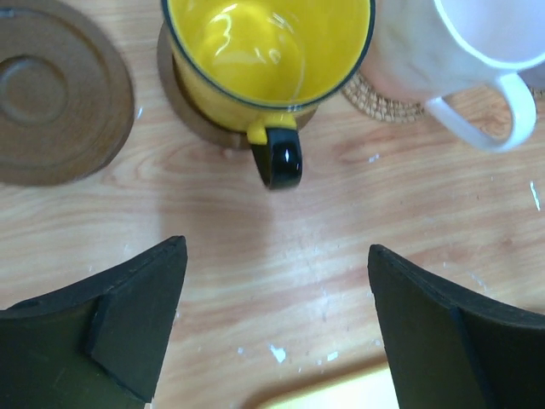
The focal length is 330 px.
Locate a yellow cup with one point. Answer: column 269, row 38
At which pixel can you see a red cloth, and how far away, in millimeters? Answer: Not visible.
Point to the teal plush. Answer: Not visible.
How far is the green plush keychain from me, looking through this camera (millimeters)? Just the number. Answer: Not in frame.
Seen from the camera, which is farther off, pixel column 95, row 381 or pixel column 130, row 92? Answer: pixel column 130, row 92
